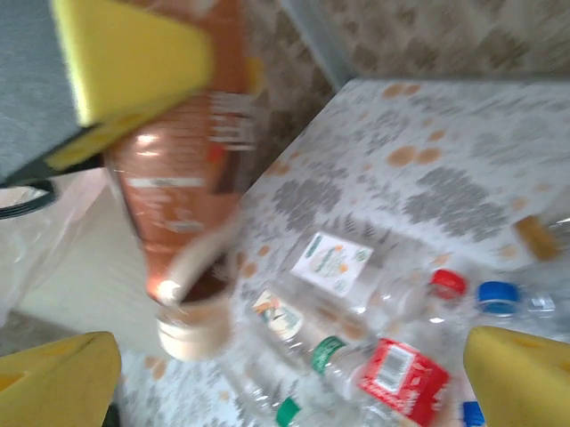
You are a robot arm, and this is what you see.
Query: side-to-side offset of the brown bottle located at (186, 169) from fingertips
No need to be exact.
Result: 35 mm left
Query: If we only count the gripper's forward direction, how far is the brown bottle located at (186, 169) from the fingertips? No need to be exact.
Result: About 44 mm
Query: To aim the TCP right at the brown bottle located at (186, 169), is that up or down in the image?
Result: Up
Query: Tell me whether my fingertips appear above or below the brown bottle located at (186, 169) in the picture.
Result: Below
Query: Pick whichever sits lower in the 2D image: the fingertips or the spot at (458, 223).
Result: The fingertips
